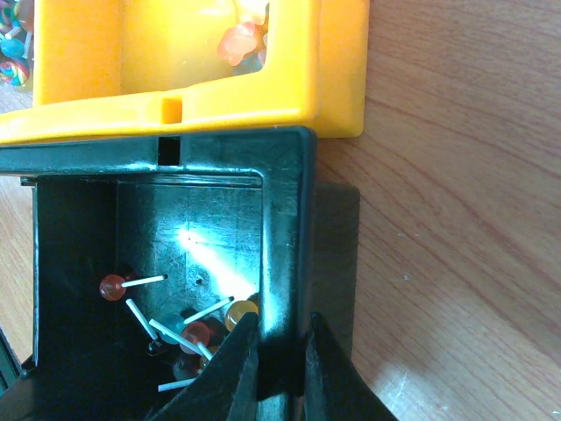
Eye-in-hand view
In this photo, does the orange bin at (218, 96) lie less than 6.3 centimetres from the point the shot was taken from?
No
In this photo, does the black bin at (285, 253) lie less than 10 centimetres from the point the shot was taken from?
Yes
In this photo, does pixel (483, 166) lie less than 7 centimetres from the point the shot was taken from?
No
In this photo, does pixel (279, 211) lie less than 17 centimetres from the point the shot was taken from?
Yes
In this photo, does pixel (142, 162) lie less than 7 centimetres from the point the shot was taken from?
No
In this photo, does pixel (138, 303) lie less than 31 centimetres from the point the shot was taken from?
Yes
